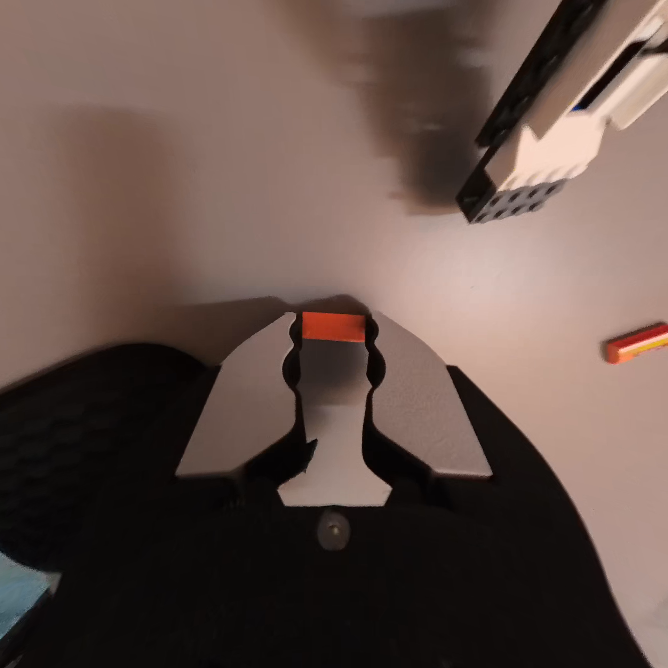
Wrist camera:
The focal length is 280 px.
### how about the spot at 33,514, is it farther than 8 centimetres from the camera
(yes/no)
Yes.

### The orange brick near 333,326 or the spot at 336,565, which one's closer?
The spot at 336,565 is closer to the camera.

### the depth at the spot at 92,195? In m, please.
It's about 0.127 metres away.

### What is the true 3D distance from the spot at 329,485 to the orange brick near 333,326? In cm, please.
They're about 11.9 centimetres apart.

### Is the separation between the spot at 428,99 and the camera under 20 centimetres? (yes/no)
Yes.

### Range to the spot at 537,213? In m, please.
The depth is 0.133 metres.

